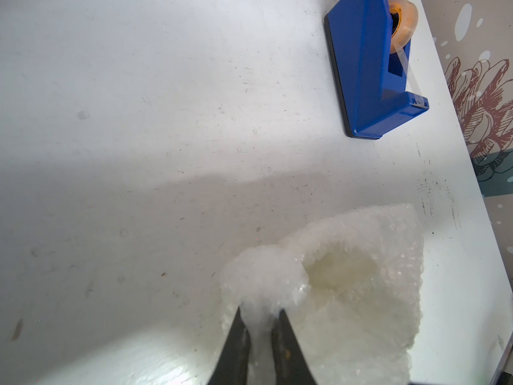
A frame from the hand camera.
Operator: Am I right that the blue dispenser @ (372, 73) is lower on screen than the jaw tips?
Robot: No.
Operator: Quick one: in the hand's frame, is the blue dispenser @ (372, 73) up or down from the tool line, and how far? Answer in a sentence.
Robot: The gripper's vertical error to the blue dispenser @ (372, 73), expressed in its own frame, is 0.087 m up.
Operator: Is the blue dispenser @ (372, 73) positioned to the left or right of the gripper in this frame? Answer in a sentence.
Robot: With the gripper as reference, the blue dispenser @ (372, 73) sits to the right.
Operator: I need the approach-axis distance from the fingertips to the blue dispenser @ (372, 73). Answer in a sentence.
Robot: The approach-axis offset between the TCP and the blue dispenser @ (372, 73) is 0.188 m.
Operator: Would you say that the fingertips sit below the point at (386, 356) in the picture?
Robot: No.
